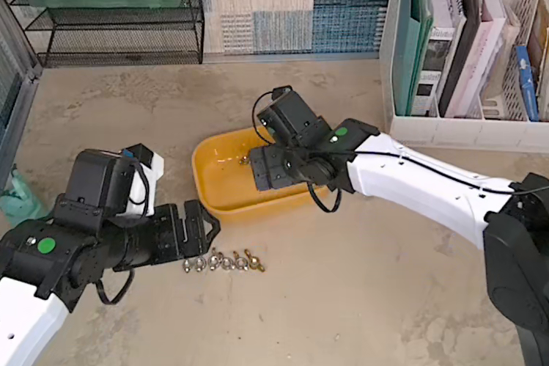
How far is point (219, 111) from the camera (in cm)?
115.1
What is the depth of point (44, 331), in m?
0.479
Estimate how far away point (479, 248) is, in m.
0.521
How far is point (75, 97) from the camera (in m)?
1.168
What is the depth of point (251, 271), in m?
0.920
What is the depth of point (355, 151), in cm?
64.7
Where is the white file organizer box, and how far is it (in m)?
(488, 43), 0.958 m
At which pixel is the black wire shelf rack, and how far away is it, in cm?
(68, 1), 95.1 cm
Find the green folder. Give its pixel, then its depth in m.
(414, 32), 0.856 m
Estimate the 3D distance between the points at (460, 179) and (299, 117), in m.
0.227
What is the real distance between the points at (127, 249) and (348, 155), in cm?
26.9
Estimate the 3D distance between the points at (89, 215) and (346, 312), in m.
0.491
